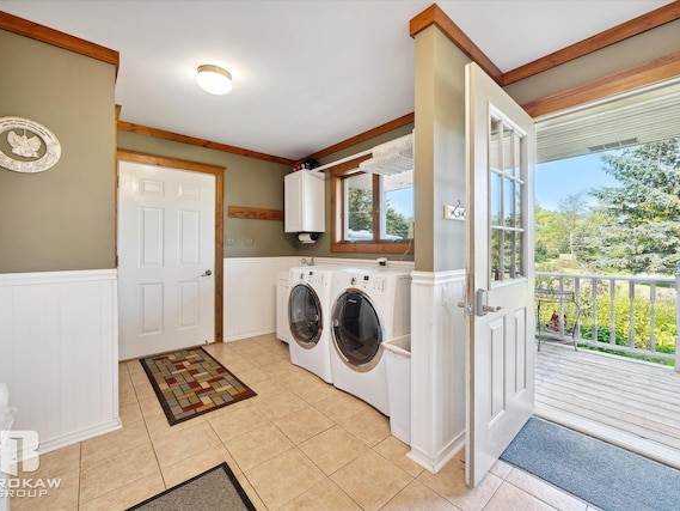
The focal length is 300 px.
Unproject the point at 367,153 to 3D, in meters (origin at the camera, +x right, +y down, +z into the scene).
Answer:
(0.27, -0.97, 2.79)

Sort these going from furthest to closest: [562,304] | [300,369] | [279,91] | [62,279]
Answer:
[562,304] → [300,369] → [279,91] → [62,279]

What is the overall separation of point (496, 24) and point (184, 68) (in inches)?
79.8

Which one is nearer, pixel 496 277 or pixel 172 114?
pixel 496 277

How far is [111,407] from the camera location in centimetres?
198

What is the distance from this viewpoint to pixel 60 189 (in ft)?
5.98

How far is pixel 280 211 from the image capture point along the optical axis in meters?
4.14

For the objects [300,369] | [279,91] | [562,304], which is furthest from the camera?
[562,304]

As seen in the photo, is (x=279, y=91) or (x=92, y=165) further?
(x=279, y=91)

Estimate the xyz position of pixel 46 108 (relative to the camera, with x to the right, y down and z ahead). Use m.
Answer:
(-1.67, -0.84, 1.78)

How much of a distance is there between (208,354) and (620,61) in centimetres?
406

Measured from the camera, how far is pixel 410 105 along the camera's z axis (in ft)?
8.36

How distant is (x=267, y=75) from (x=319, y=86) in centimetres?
39

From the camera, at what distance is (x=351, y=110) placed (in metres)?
2.69

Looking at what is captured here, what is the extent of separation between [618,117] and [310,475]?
3.27 m

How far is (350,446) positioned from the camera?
1727mm

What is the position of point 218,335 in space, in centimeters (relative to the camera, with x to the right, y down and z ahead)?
(-147, 97, 369)

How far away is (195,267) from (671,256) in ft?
20.1

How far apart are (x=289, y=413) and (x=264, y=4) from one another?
8.10 ft

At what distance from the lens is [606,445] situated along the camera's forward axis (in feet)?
5.44

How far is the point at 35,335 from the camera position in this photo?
1774 millimetres

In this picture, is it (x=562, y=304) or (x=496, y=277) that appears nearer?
(x=496, y=277)

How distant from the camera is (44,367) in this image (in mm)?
1789
